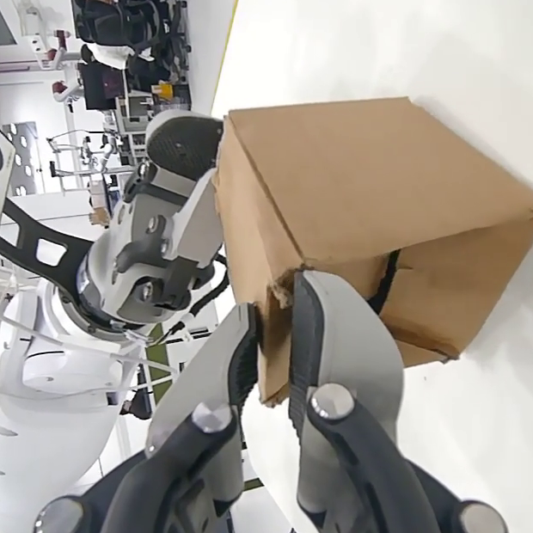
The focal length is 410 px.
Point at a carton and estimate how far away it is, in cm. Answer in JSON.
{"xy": [370, 195], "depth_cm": 12.5}
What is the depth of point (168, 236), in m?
0.188
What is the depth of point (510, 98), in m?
0.122
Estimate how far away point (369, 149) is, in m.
0.138
